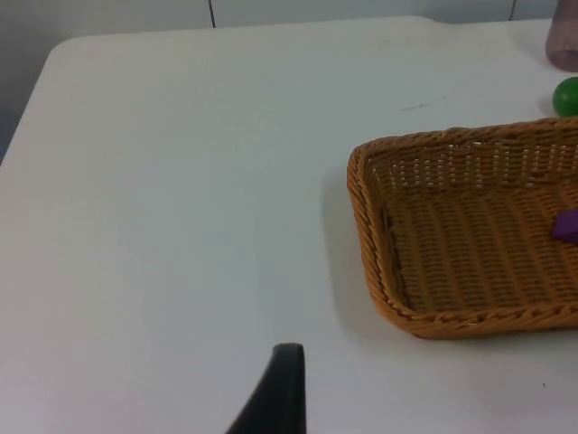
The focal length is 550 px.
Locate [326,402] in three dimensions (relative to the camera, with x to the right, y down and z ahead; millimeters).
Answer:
(25, 131, 413)

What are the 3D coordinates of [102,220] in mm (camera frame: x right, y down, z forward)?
(-186, -7, 546)

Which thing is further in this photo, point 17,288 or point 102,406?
point 17,288

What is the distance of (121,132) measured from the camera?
63.4 centimetres

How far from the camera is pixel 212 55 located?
2.392ft

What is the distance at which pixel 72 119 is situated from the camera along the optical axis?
654mm

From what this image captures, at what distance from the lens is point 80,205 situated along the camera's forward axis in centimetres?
56.1

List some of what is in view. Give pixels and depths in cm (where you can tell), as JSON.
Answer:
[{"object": "block", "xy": [568, 225]}, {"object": "basket", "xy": [366, 227], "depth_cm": 44.5}]

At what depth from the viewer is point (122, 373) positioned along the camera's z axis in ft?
1.434

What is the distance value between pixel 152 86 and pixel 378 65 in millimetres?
283

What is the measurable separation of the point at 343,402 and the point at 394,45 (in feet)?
1.601

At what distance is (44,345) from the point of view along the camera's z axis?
1.501 ft

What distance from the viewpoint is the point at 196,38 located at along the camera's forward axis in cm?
76.0

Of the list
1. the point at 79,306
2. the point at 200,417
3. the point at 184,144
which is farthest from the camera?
the point at 184,144

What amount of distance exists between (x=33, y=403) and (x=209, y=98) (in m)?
0.391

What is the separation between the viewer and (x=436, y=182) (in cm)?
52.8

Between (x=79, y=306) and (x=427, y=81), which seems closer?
(x=79, y=306)

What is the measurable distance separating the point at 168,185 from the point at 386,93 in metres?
0.278
